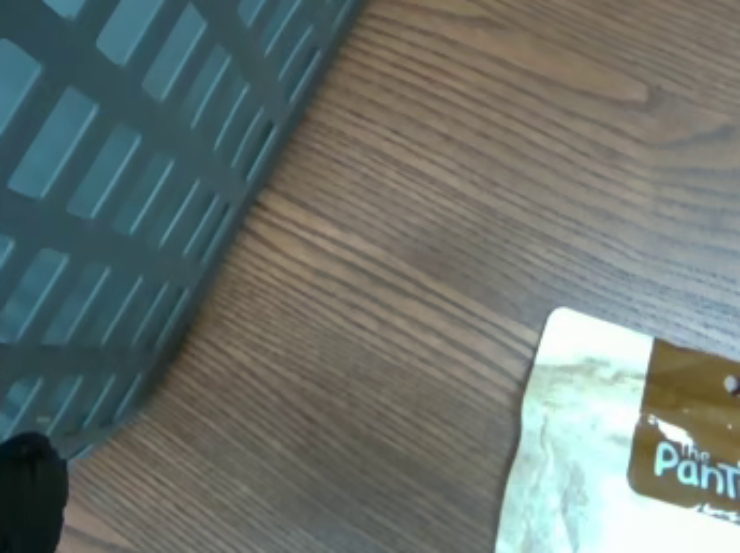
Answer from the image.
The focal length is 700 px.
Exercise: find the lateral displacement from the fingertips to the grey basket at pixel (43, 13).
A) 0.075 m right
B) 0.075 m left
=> B
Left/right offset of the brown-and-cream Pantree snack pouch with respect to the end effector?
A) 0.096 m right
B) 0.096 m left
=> A
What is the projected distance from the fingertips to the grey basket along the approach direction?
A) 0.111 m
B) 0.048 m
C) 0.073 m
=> C
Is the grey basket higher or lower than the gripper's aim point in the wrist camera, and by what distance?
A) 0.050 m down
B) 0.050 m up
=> B
